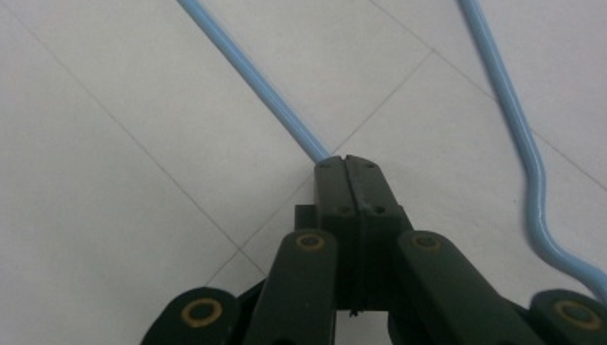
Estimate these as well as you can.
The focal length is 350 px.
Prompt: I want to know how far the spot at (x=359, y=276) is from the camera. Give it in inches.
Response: 2.8 inches

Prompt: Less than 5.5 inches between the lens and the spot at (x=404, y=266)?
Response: yep

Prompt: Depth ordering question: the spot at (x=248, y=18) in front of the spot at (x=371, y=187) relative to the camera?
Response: nope

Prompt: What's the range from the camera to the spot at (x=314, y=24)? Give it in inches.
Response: 4.8 inches

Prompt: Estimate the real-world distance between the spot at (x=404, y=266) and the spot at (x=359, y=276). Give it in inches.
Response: 0.5 inches

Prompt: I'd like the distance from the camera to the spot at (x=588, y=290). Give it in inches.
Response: 4.0 inches

